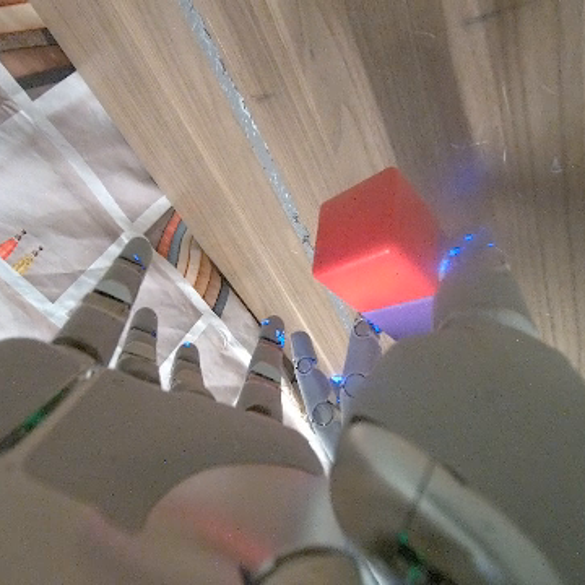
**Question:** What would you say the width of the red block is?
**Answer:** My estimate is 2.2 inches.

